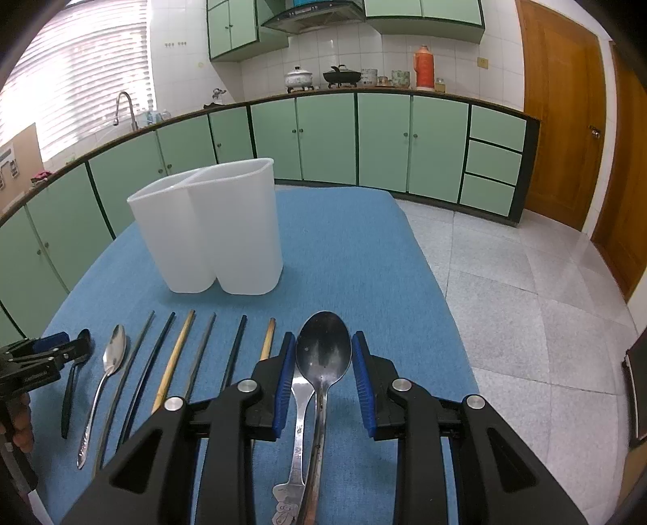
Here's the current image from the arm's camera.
Q1. Is the gap between the camera and pixel (270, 382) smaller than 100 mm? Return a boolean.
A1. True

Q2. What distance is pixel (235, 306) from the camera at? Tell me briefly.
A2. 232 mm from the camera.

Q3. Give the 3D distance separating pixel (152, 201) and pixel (372, 417). Answer in a sentence.
A3. I get 226 mm.

Q4. How far is pixel (270, 382) away from pixel (392, 148)? Answer in a sentence.
A4. It comes to 1656 mm.

Q5. pixel (380, 204) or pixel (372, 417) nearer to camera
Tell me briefly.
A5. Should be pixel (372, 417).

Q6. is pixel (392, 148) more distant from the lens than pixel (152, 201)
Return a boolean.
A6. True

Q7. How far into the scene is pixel (531, 253), counting from the camera? Answer in a sentence.
A7. It's 1085 mm away.

